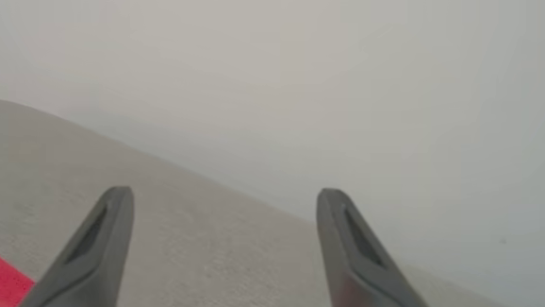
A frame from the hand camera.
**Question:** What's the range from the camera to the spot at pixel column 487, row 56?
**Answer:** 54.0 centimetres

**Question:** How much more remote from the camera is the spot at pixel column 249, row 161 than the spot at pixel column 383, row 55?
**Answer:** 13.6 centimetres

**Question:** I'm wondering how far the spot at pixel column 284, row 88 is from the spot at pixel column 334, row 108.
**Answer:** 7.4 centimetres

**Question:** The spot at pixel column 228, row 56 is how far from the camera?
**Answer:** 66.5 centimetres

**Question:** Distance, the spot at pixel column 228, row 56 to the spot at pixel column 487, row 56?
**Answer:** 32.5 centimetres

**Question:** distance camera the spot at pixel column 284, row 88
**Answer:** 65.1 centimetres

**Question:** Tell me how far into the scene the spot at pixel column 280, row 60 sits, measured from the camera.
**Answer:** 63.8 centimetres

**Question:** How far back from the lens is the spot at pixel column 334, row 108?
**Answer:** 63.4 centimetres

